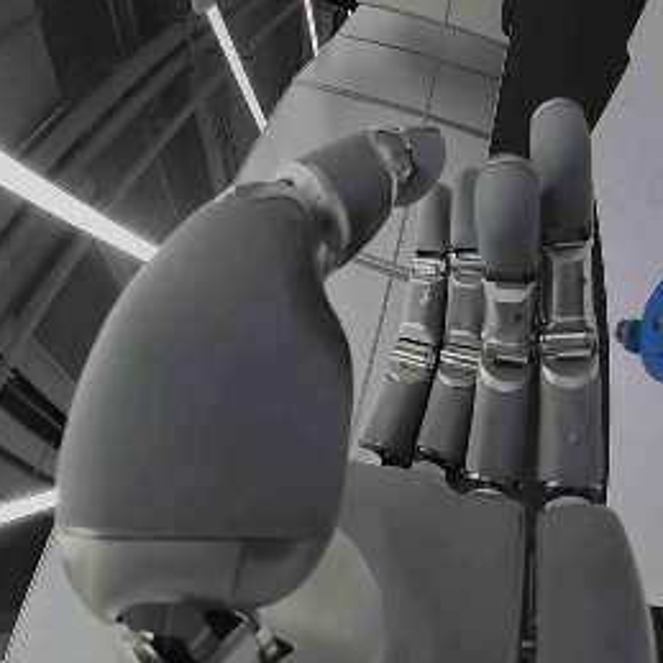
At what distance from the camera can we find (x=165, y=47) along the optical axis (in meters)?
1.91

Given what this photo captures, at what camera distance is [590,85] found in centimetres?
35.1

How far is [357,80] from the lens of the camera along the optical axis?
5.976ft

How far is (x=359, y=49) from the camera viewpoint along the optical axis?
6.130 feet

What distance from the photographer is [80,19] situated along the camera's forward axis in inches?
66.58

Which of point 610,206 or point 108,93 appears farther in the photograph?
point 108,93

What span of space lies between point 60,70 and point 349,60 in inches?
80.50

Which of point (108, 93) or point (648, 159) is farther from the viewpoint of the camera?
point (108, 93)

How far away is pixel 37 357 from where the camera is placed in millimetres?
1771

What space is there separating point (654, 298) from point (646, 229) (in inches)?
2.95

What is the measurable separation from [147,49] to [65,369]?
6.010 ft

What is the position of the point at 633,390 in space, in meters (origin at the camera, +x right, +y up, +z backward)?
(0.241, -0.048, -0.217)

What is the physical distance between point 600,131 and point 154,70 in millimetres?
2580

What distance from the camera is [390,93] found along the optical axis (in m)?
1.76

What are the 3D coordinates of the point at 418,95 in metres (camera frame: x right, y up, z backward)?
(0.498, 1.061, -1.733)

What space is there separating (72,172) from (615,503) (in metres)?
2.37

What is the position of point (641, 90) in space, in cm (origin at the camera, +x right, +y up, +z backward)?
(30.5, 17.5, -22.1)

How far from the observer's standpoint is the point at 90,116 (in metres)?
1.61

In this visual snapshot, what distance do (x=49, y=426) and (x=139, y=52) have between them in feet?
7.25

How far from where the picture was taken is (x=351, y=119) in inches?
66.65
